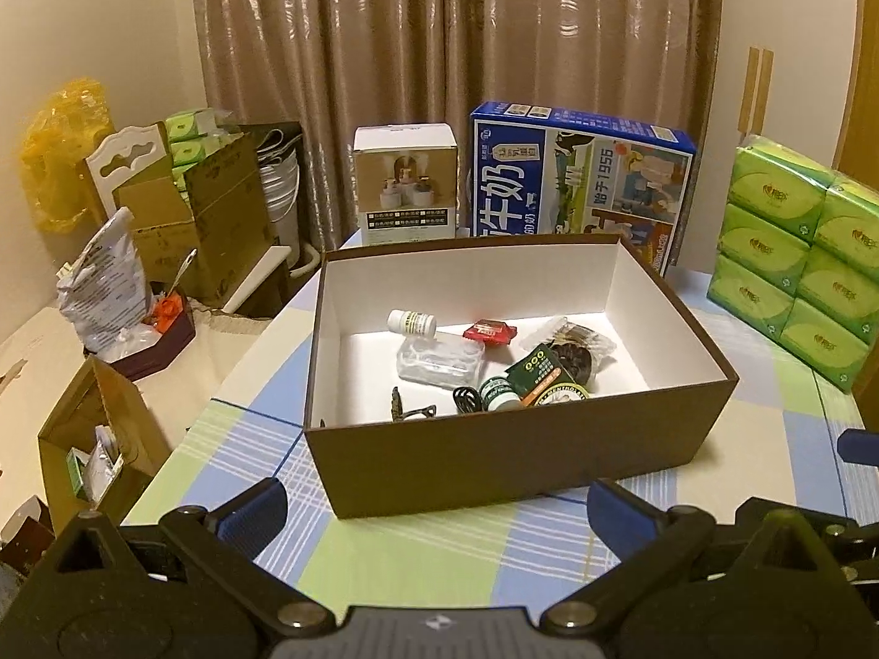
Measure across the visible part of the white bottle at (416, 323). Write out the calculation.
Real span ~ 5.2 cm
Opposite edges: (387, 320), (436, 326)
Span in the image = sqrt((436 - 387)**2 + (326 - 320)**2) = 49 px
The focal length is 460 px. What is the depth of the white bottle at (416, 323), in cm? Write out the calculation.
Depth = focal length * real span / span in the image = 460 * 5.2 / 49 = 48.8 cm
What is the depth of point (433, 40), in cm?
114.4
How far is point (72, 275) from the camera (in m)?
0.797
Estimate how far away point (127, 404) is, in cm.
64.5
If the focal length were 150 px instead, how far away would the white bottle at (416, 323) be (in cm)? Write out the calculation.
Depth = focal length * real span / span in the image = 150 * 5.2 / 49 = 15.9 cm
